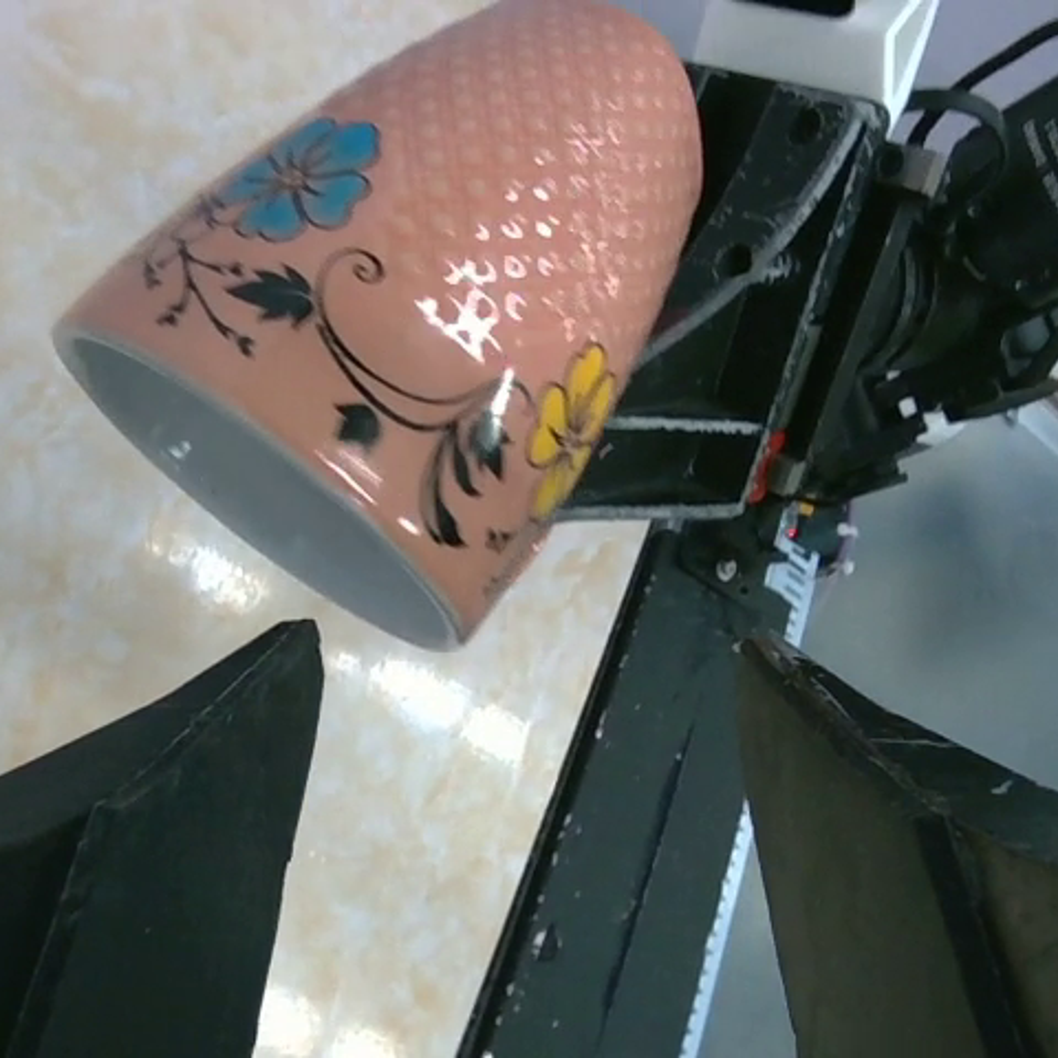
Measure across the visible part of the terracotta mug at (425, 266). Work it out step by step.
Actual size ≈ 6.8 cm
Edges: (267, 145), (611, 408)
Apparent size = √((611 − 267)² + (408 − 145)²) = 433 px
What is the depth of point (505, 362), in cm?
14.3
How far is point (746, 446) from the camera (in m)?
0.237
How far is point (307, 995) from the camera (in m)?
0.446
